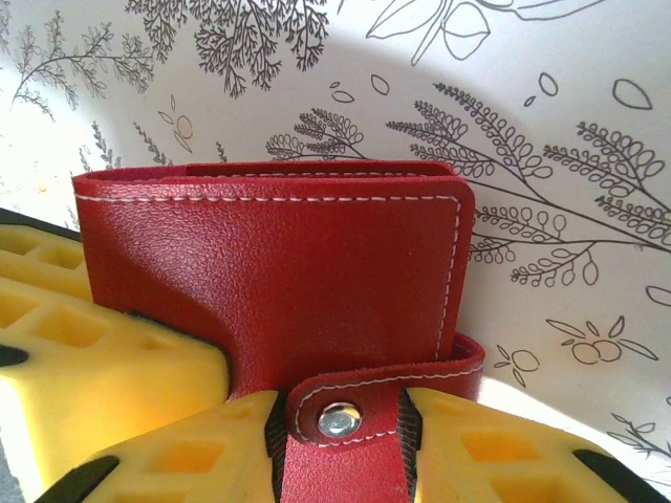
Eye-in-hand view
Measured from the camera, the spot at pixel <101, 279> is 82 millimetres away.
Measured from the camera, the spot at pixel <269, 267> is 79 millimetres away.
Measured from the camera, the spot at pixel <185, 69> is 124 millimetres away.
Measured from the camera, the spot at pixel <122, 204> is 74 millimetres away.
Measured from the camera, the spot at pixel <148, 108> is 140 millimetres away.
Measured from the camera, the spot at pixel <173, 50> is 124 millimetres away.
